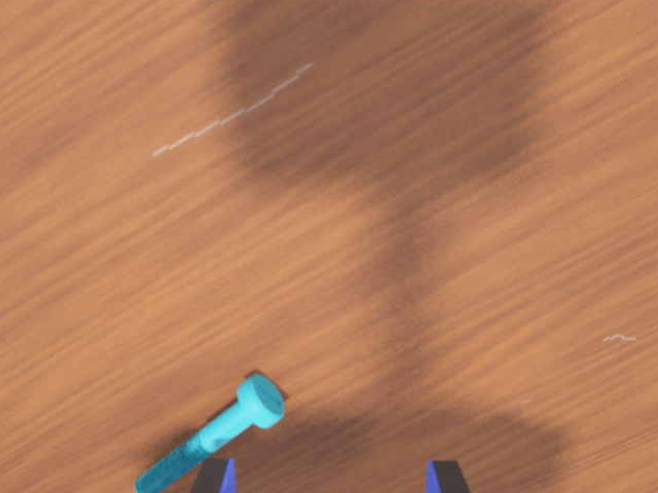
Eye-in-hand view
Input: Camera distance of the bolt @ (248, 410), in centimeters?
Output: 13.2 cm.
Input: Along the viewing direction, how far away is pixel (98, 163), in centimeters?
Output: 11.6 cm.
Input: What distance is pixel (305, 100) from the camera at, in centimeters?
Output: 11.5 cm.
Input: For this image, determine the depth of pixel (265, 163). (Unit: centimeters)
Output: 12.0 cm.
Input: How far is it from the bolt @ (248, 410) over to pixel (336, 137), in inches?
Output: 3.1 in.
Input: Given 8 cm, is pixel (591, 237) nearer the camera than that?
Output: Nope.
